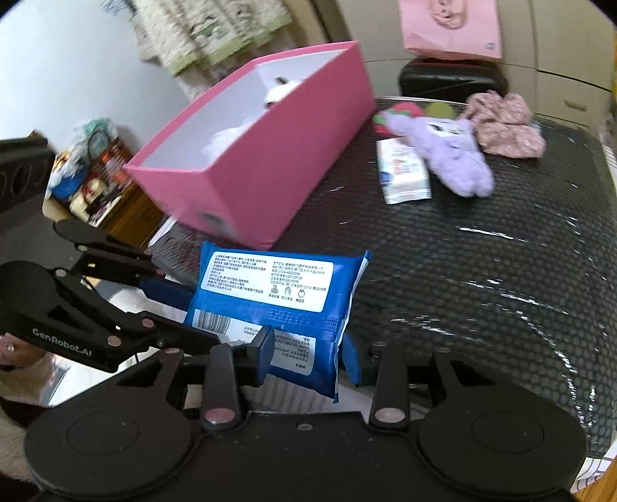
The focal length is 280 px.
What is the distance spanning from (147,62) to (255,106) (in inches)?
50.92

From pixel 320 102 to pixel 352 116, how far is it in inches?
2.92

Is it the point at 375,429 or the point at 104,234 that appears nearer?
the point at 375,429

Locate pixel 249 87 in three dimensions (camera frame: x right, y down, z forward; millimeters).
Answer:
(-92, -306, 413)

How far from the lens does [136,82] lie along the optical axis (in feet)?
3.603

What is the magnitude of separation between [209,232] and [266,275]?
0.584 feet

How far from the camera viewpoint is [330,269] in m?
0.156

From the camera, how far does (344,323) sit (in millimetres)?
144

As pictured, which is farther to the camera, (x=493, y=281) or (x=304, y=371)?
(x=493, y=281)

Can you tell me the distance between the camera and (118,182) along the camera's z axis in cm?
101.2

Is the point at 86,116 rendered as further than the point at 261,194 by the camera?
Yes

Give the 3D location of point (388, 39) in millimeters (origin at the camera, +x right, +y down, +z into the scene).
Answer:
(309, -836, 768)

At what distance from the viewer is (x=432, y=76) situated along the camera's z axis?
0.667 m

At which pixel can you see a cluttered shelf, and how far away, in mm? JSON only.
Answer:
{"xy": [85, 185], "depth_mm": 971}

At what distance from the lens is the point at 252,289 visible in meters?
0.171

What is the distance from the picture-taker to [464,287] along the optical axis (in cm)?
18.8

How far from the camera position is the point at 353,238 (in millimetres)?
254

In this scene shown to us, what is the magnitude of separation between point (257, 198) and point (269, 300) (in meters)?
0.119

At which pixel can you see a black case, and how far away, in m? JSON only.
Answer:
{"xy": [451, 80], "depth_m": 0.638}
